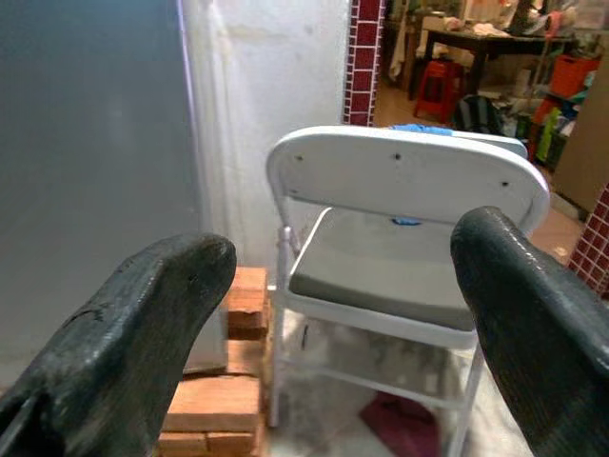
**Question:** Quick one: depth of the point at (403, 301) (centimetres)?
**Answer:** 71.6 cm.

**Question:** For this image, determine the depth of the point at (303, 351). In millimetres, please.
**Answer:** 1116 mm.

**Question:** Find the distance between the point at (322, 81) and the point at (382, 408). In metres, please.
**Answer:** 0.823 m.

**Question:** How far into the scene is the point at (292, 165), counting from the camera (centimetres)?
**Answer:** 59.5 cm.

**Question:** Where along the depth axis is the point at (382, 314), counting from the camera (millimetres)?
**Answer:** 706 mm.

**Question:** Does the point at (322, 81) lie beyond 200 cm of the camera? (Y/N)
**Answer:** N.

